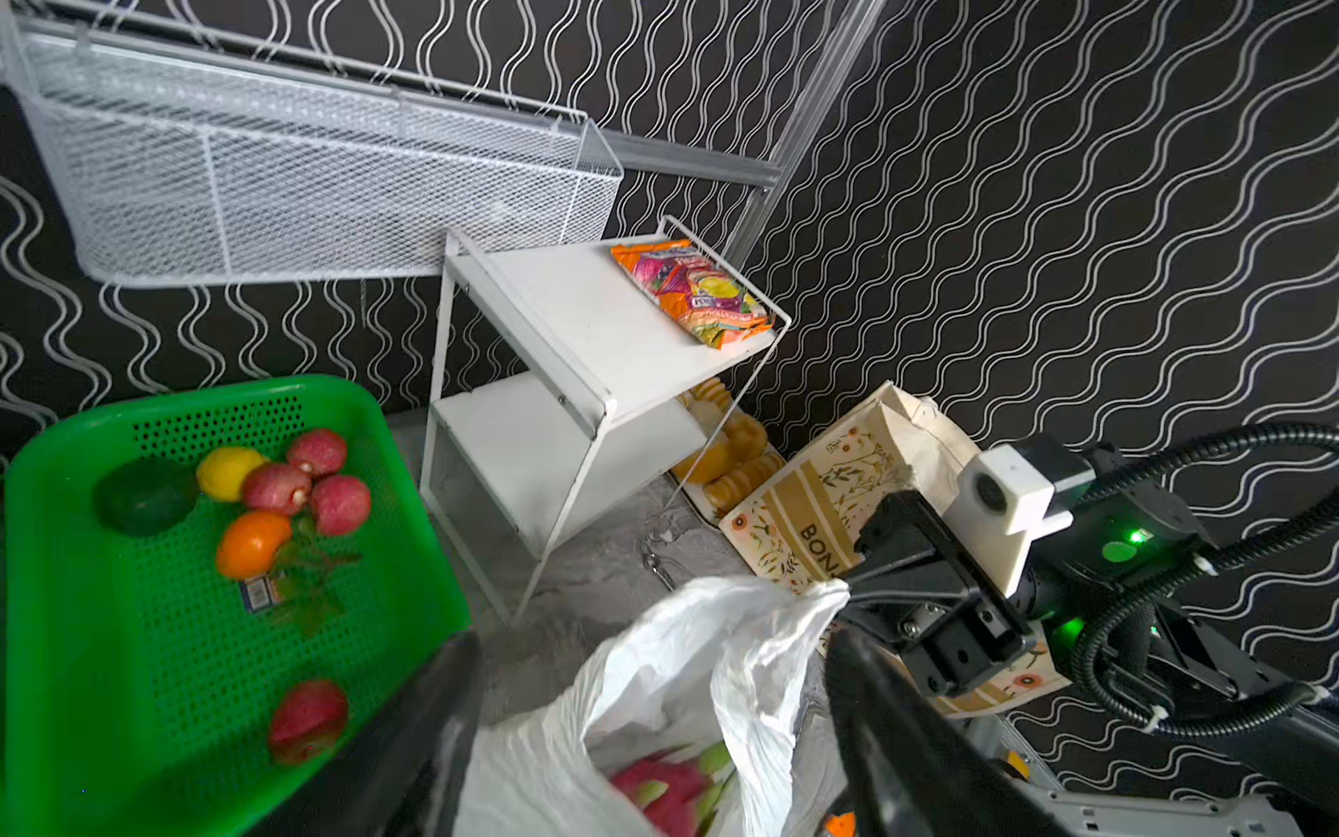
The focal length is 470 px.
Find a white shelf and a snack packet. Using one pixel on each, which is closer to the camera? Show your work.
White shelf: at (579, 326), depth ≈ 40.3 cm
Snack packet: at (695, 289), depth ≈ 46.1 cm
Depths: 40.3 < 46.1
Closer: white shelf
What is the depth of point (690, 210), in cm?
79.7
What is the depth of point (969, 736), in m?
0.683
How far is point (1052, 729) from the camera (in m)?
0.691
